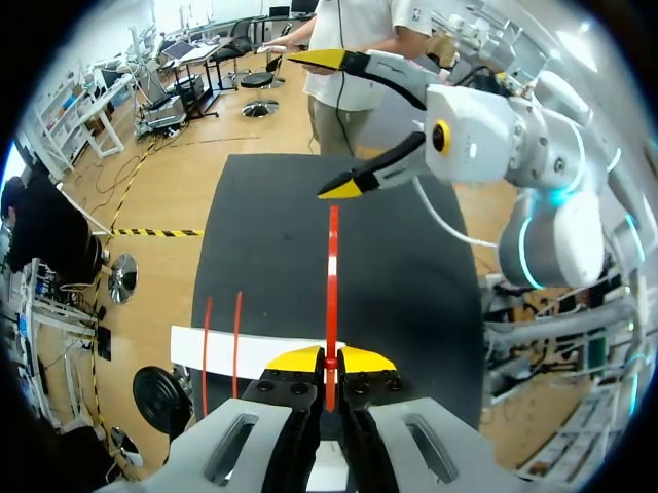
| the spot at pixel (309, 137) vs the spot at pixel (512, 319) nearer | spot at pixel (512, 319) |
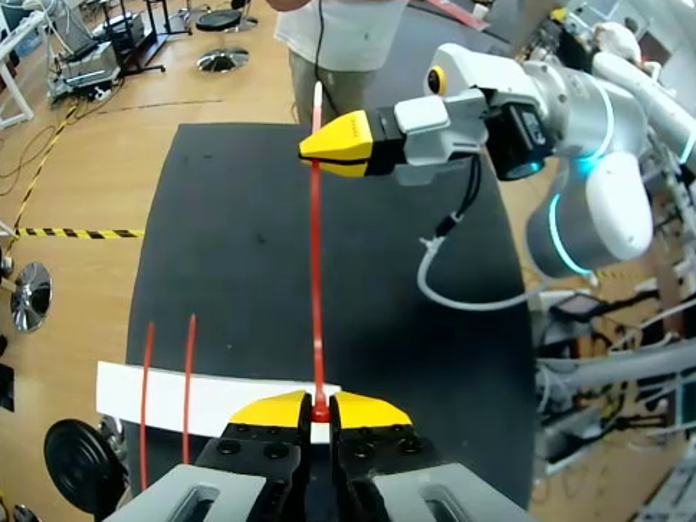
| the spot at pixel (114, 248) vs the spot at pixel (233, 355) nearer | spot at pixel (233, 355) |
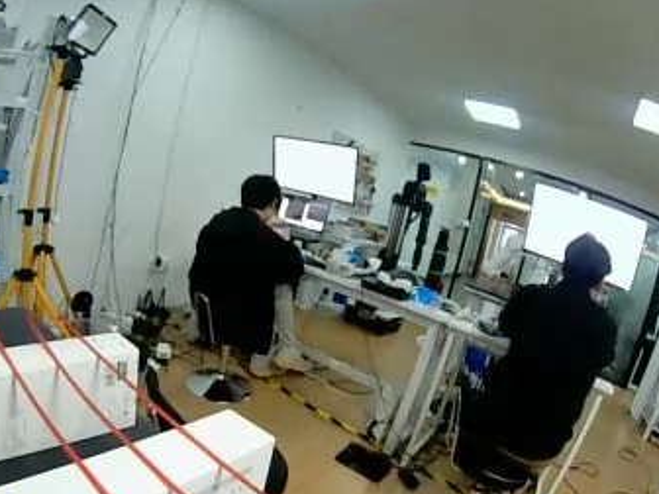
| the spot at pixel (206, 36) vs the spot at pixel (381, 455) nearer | spot at pixel (381, 455) |
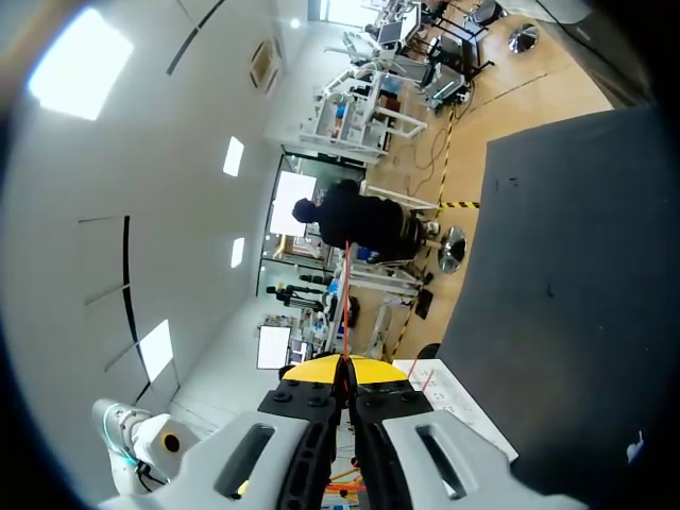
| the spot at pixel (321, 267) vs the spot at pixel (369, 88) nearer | spot at pixel (369, 88) |
